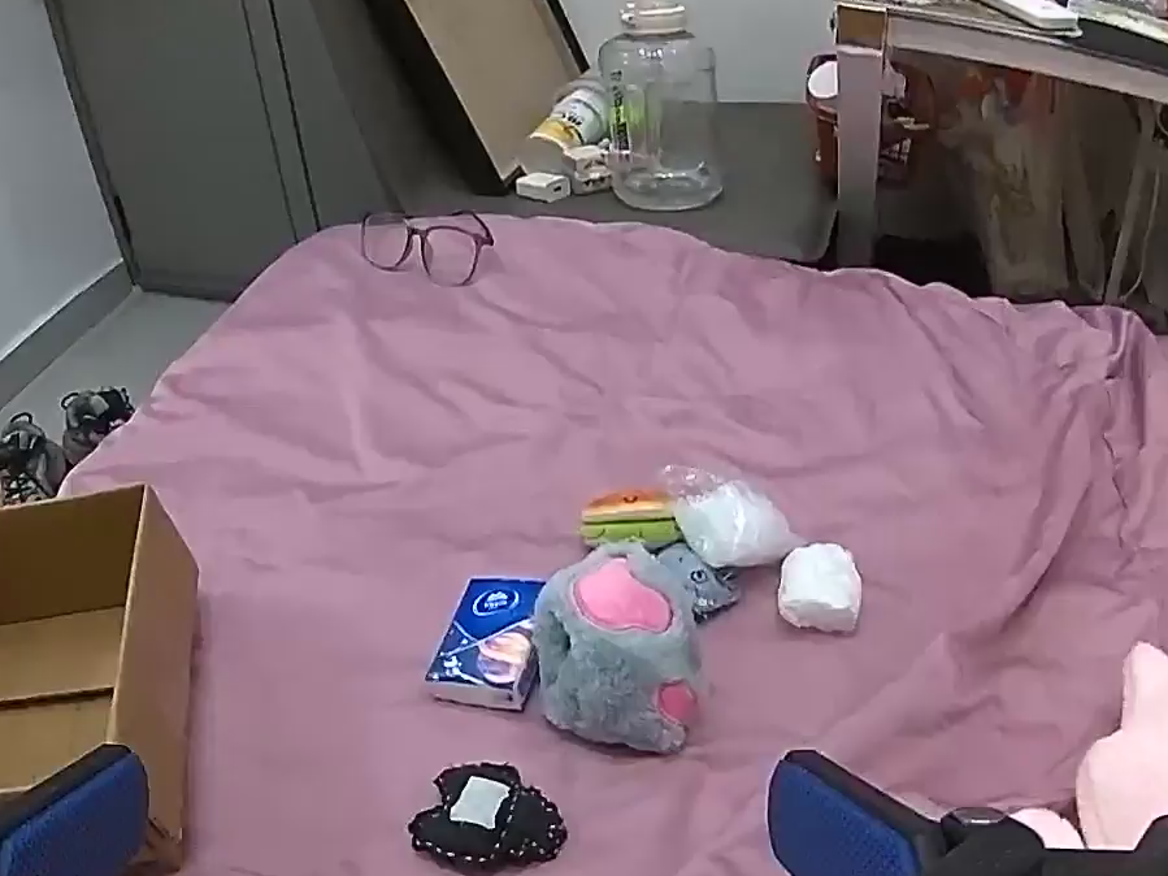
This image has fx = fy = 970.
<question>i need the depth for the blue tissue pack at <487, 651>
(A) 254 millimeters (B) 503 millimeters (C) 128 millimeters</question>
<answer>B</answer>
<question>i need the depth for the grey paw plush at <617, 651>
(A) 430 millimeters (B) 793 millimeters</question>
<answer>A</answer>
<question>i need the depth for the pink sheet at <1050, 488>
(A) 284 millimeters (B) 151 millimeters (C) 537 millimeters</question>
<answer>C</answer>
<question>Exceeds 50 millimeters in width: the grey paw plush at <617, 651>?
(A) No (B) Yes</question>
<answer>B</answer>
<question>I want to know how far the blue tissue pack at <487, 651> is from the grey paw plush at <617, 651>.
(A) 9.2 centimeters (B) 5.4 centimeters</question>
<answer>A</answer>
